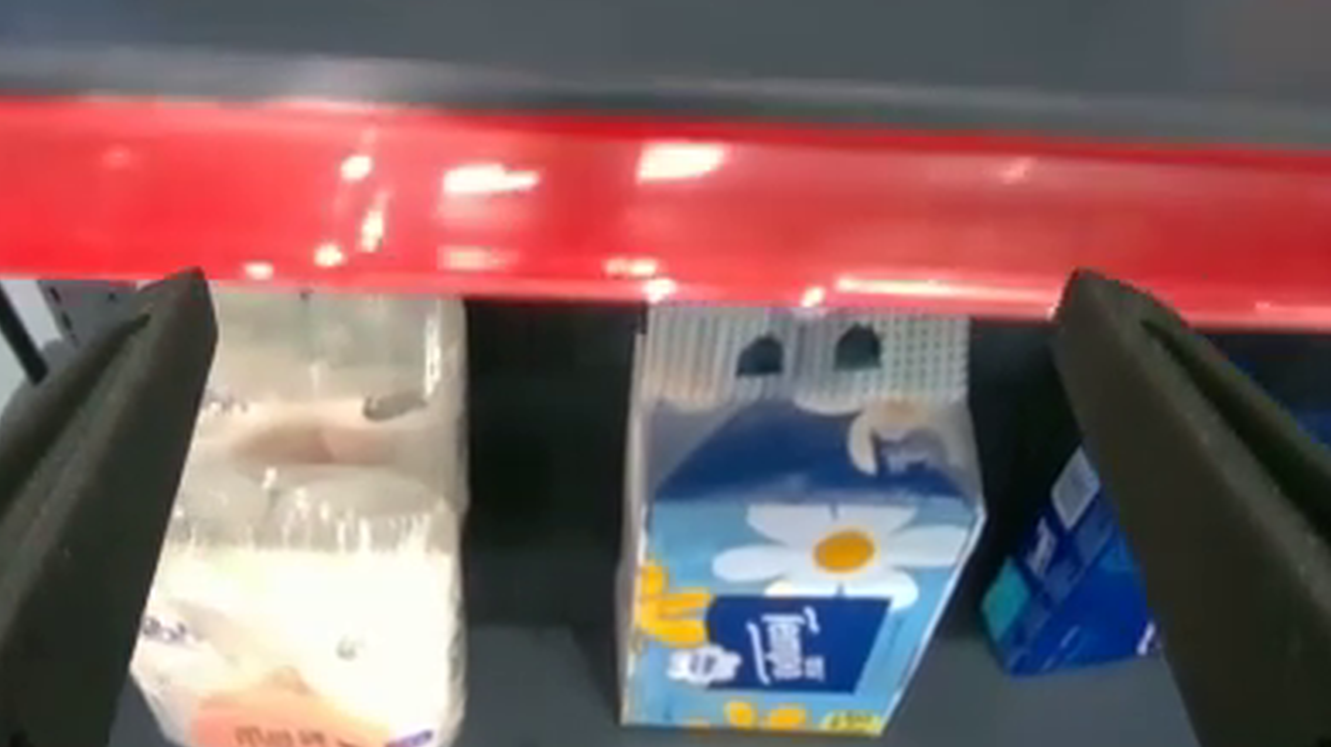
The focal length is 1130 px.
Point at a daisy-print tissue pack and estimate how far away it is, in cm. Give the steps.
Pixel: (807, 513)
Opposite edges: (628, 512), (976, 529)
Size in pixels = √((976 - 628)² + (529 - 512)²) = 348 px
True size ≈ 13.9 cm
Distance from the camera = focal length × true size / size in pixels = 1130 × 13.9 / 348 = 45.1 cm
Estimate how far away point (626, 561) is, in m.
0.524
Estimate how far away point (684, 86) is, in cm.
24.9
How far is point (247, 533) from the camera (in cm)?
48.3
